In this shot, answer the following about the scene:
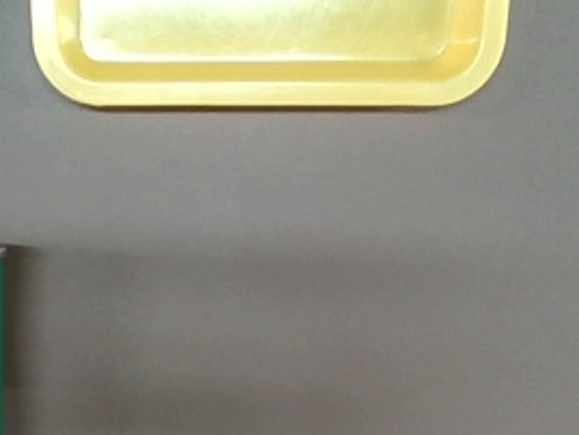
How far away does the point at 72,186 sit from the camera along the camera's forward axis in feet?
1.668

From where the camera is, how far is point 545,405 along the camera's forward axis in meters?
0.566

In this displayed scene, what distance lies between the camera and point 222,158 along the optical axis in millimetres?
518

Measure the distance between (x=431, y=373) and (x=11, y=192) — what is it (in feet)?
0.961

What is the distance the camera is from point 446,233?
54.2cm

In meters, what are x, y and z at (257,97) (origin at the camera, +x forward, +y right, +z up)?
(0.494, -0.020, 0.067)

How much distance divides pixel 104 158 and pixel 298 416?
20.9 centimetres

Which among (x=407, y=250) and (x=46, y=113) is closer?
(x=46, y=113)

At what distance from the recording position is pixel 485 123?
1.758 ft

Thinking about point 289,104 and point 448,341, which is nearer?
point 289,104

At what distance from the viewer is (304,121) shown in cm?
52.1

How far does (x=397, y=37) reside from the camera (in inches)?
20.57

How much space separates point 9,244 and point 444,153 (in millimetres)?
274

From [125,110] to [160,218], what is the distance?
68 mm

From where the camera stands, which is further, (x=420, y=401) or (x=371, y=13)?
(x=420, y=401)

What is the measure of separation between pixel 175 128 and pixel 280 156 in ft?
0.217

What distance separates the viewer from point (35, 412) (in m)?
0.524

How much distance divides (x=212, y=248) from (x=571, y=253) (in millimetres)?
227

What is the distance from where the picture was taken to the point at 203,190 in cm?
51.9

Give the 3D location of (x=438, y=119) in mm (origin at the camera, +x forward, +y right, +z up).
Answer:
(531, 87, 57)

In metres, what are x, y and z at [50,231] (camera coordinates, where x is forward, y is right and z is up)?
(0.510, -0.149, -0.008)
